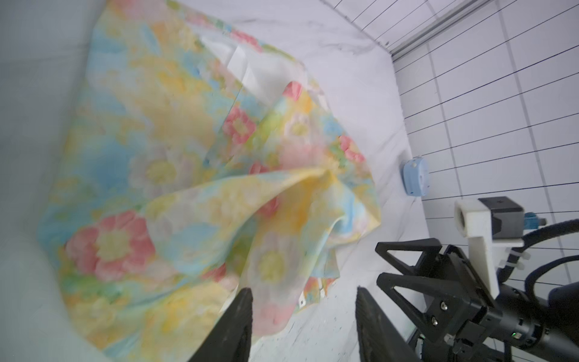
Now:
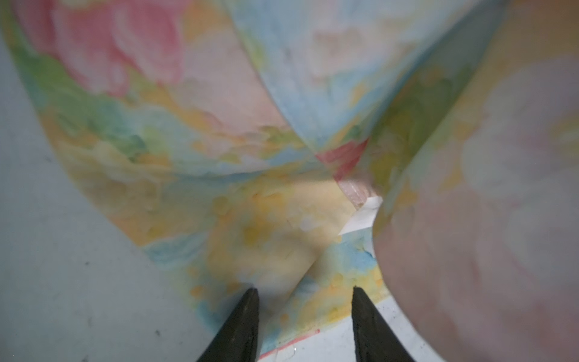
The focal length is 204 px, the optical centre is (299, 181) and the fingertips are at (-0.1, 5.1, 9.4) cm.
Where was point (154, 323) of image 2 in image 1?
out of view
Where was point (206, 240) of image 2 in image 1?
[139, 336]
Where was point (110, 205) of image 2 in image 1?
[86, 330]
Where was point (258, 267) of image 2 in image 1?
[173, 345]
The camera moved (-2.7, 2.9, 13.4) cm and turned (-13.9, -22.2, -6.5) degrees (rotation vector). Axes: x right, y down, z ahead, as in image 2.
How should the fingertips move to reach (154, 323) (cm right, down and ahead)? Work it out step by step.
In image 1: out of view, so can't triangulate
Depth by eye ~ 8.5 cm
Right of the camera ~ -6.1 cm
Down from the camera ~ 5.5 cm
From the fingertips = (right, down, depth) - fingertips = (-6.1, 5.5, 8.5) - (-0.1, 5.1, 9.4) = (-6.0, 0.4, -0.9) cm
Would closing now pinch that exact spot? no
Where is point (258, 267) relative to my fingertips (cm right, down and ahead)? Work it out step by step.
In image 1: (173, 345)
Lens distortion: small, but non-square pixels can throw off triangulation
Depth by eye ~ 9.6 cm
Right of the camera ~ -1.9 cm
Down from the camera ~ 3.8 cm
From the fingertips = (right, down, depth) - fingertips = (-1.9, 3.8, 9.6) - (-0.1, 5.1, 9.4) = (-1.8, -1.3, 0.2) cm
Would closing now pinch that exact spot? maybe
